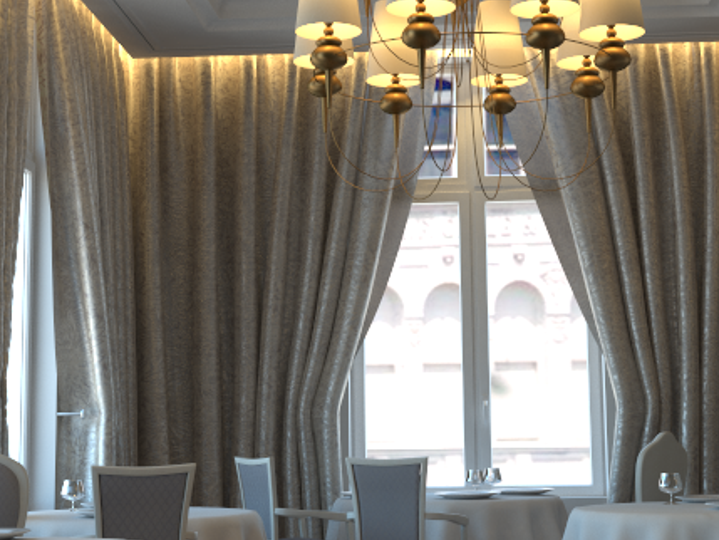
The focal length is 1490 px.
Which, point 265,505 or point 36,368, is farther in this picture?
point 36,368

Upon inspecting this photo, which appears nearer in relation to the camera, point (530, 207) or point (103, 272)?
point (103, 272)

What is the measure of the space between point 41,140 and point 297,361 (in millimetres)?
2404

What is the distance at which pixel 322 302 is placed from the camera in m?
10.7

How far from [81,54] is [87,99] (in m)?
0.30

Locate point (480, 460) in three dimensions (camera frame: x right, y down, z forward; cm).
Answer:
(90, 141, 1106)

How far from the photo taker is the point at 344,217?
35.6 ft

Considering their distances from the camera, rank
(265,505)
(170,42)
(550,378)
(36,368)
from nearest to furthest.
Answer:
(265,505) → (36,368) → (170,42) → (550,378)

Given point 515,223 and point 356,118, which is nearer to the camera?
point 356,118

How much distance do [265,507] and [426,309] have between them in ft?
28.5

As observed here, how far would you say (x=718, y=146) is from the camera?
1073 cm

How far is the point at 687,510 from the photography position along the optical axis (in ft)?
24.2

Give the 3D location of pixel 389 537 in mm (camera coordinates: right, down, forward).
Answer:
(169, 1487, 8336)

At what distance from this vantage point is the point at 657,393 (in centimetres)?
1048

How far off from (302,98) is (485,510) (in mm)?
3706

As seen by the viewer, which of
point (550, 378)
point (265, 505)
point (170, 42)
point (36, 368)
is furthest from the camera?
point (550, 378)

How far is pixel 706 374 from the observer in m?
10.5

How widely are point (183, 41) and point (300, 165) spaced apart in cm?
128

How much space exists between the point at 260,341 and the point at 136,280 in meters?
1.02

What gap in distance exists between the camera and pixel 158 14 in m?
9.98

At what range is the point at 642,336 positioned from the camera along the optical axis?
34.5ft

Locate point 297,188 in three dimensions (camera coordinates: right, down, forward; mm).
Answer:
(-462, -609, 11083)

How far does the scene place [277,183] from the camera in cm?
1093
